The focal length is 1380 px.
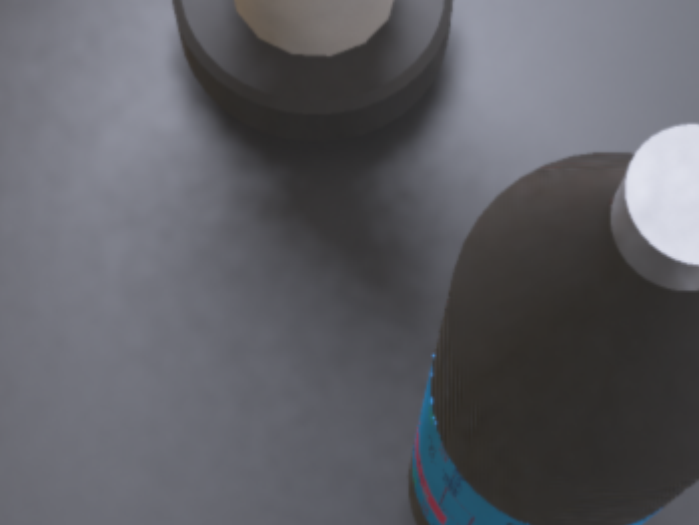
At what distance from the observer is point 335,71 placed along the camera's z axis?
0.582 metres

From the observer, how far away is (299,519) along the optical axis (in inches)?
21.85

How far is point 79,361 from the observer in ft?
1.892

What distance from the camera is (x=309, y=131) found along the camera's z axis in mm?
595

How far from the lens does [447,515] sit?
468 millimetres

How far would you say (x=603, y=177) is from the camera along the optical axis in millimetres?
309
